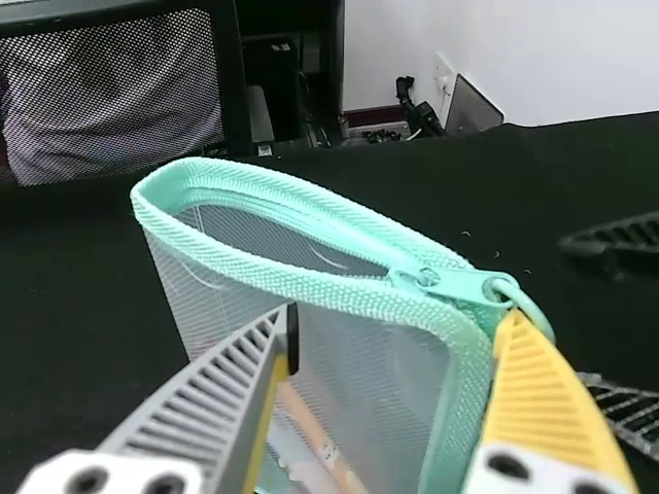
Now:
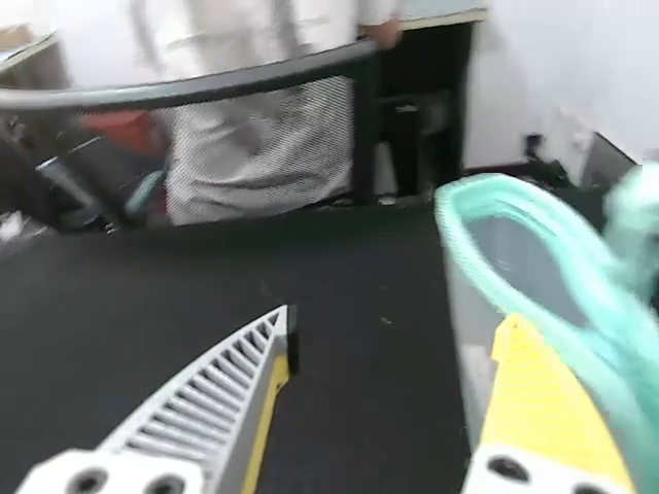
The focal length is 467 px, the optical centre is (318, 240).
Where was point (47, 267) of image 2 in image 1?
out of view
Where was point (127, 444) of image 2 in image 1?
on the gripper
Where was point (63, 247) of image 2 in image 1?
out of view
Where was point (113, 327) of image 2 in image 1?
out of view
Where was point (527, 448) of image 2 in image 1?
on the gripper
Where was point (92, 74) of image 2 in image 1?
out of view
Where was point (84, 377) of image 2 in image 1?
out of view
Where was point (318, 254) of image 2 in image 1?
hidden
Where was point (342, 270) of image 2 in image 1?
hidden
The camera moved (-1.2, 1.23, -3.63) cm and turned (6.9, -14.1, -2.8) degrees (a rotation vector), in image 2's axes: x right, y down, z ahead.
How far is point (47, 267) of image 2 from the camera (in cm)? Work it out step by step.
Match in image 1: out of view, so can't triangulate
Estimated depth ~ 55.1 cm
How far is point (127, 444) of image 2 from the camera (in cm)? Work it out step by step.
Match in image 1: it moves with the camera, so can't triangulate
Estimated depth ~ 8.2 cm
